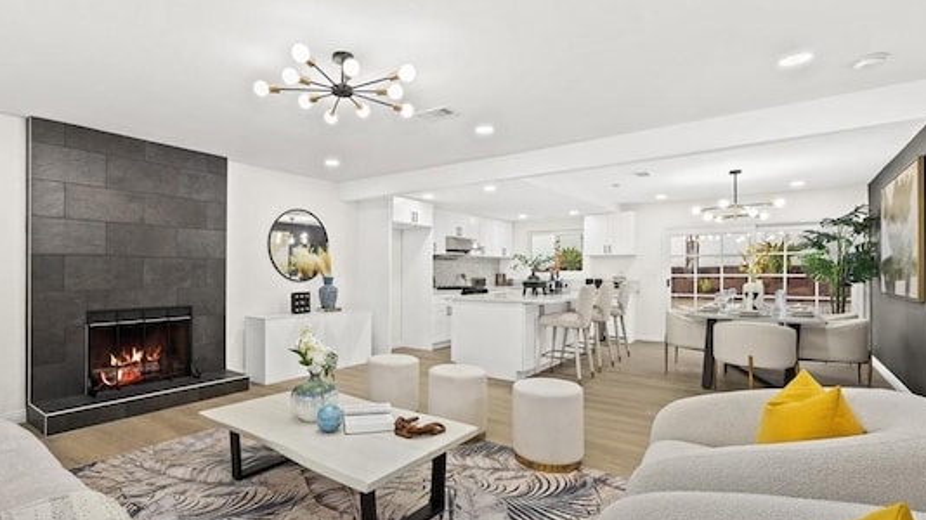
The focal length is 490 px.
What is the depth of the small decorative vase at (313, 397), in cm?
257.2
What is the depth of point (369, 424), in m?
2.46
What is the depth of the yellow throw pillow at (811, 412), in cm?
161.6
